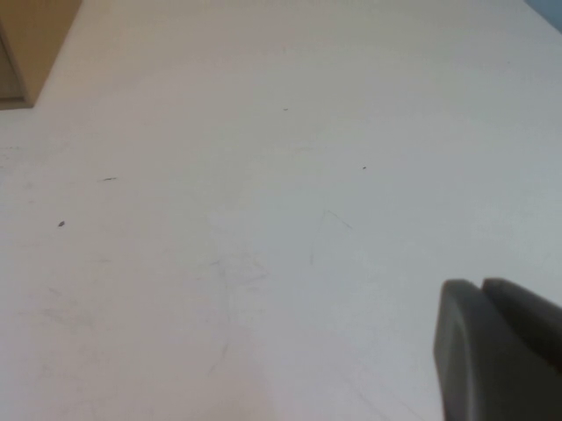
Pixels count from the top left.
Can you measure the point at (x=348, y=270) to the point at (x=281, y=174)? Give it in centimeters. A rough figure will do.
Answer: Roughly 9 cm in a straight line.
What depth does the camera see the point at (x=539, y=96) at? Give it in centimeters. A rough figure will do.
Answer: Maybe 41 cm.
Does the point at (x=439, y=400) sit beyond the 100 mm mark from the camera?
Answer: Yes.
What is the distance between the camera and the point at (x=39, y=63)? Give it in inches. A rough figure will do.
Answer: Its depth is about 17 in.
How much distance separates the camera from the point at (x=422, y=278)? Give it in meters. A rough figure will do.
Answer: 0.28 m.
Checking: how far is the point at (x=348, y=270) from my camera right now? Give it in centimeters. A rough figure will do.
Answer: The depth is 29 cm.
